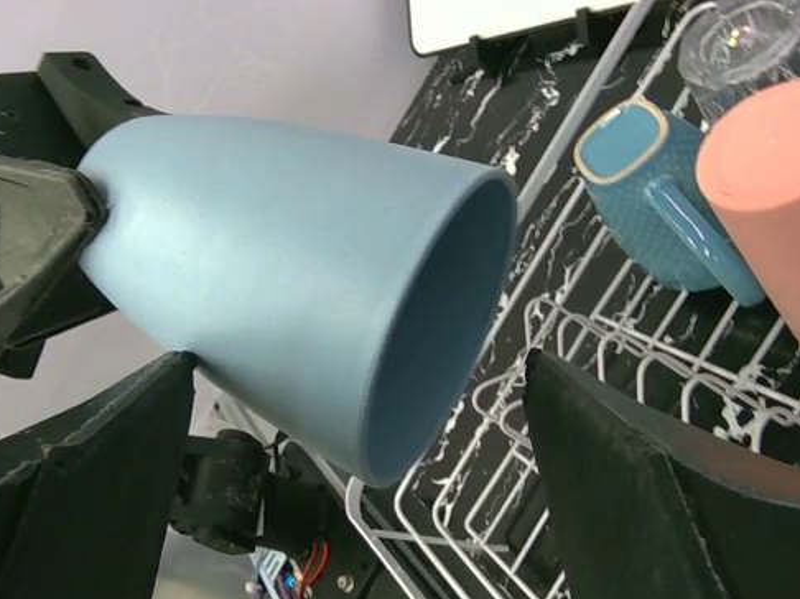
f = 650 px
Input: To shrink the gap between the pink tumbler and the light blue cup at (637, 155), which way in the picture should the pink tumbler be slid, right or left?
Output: Left.
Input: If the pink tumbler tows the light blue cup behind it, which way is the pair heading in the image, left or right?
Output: Right.
